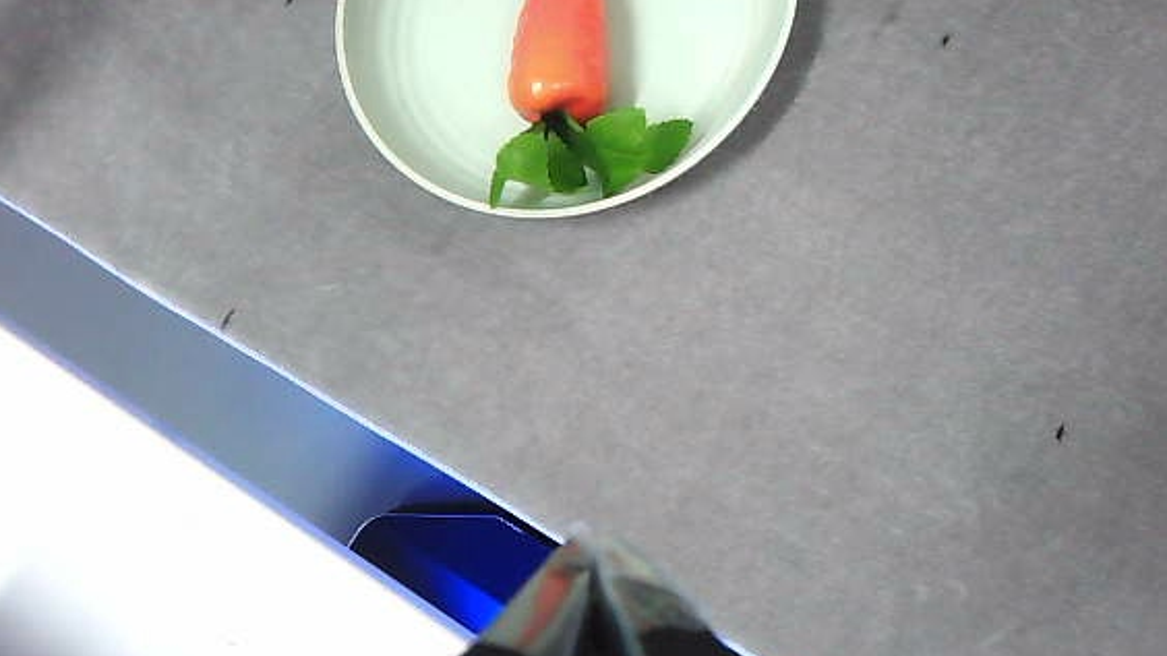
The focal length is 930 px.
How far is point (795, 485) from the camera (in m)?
0.361
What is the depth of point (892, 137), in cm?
38.0
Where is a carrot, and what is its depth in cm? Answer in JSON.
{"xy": [559, 61], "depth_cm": 37.1}
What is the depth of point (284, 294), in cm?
42.0
